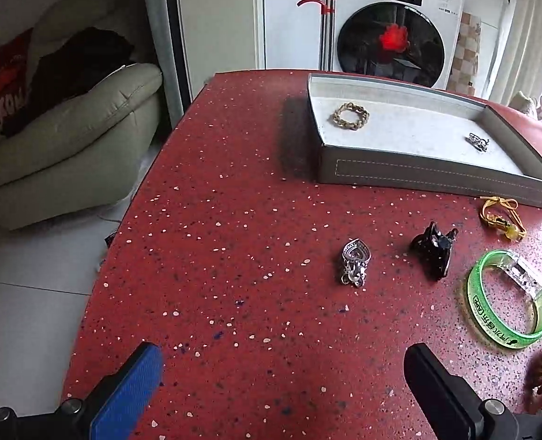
### What distance separates the spot at pixel (431, 66) from the camera? (Unit: m) Number only.
1.057

### What distance separates the spot at pixel (380, 158) from the camera? (Unit: m) Number only.
0.213

### What distance separates the spot at pixel (39, 204) from the camera? (Unit: m) Number only.
0.852

### What distance separates the spot at pixel (245, 369) from the camera? (Unit: m) Number only.
0.136

### What distance separates the spot at pixel (242, 120) from the camera? (Unit: m) Number only.
0.339

### What distance separates the spot at pixel (372, 55) from the camera? (Unit: m) Number only.
1.079

### Can you tell how far the spot at pixel (361, 237) is from the camera? (Unit: m) Number only.
0.195

